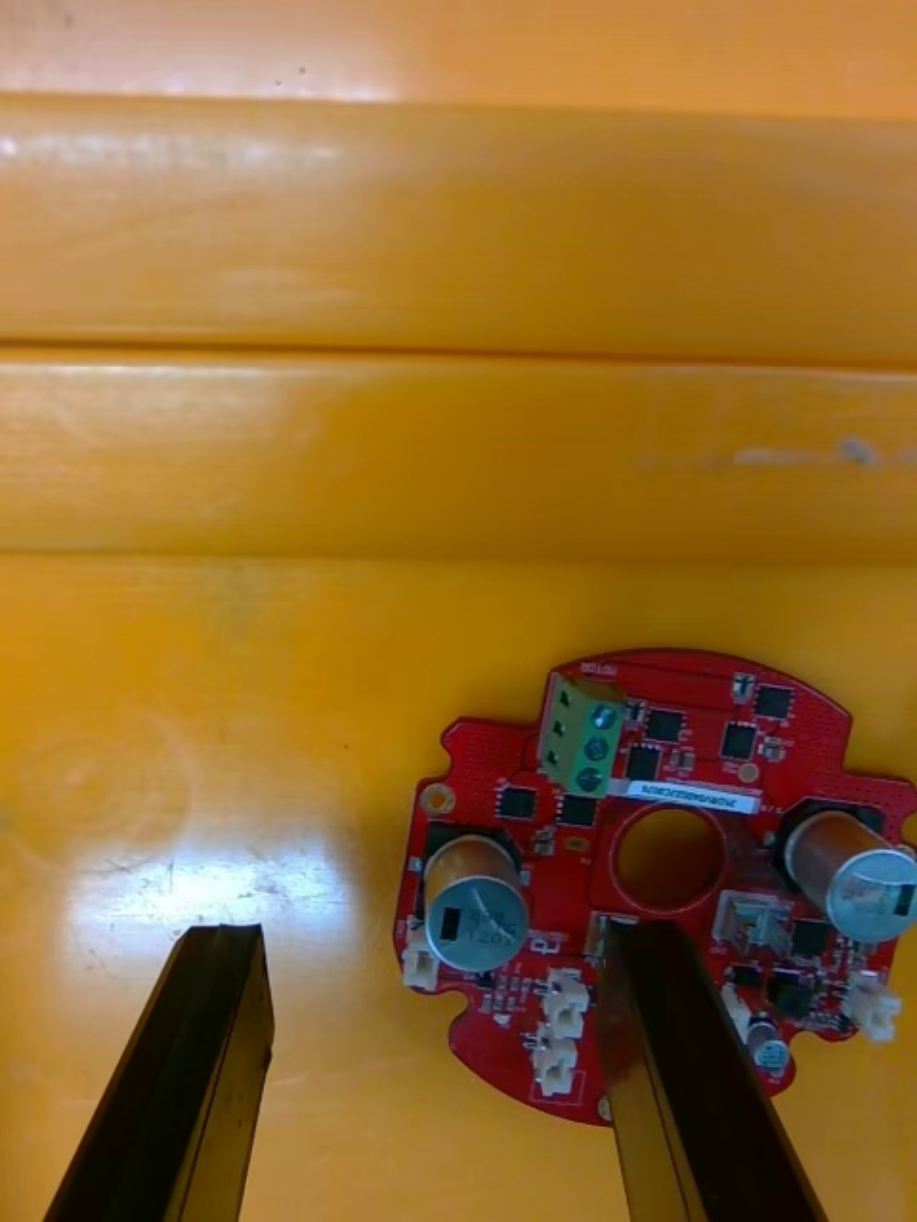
longest extent of the silver cylindrical component near (x=476, y=905) (meters): 0.02
